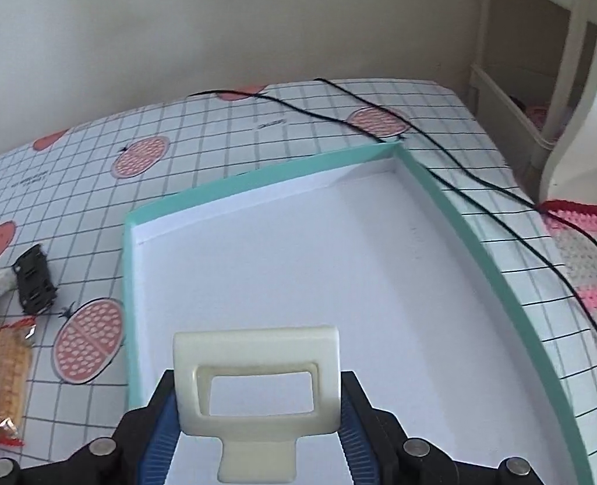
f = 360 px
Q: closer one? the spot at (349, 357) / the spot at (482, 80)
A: The spot at (349, 357).
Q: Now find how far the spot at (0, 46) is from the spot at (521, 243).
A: 72.4 cm.
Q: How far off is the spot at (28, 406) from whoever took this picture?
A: 18.4 cm.
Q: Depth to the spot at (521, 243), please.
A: 25.4 cm.
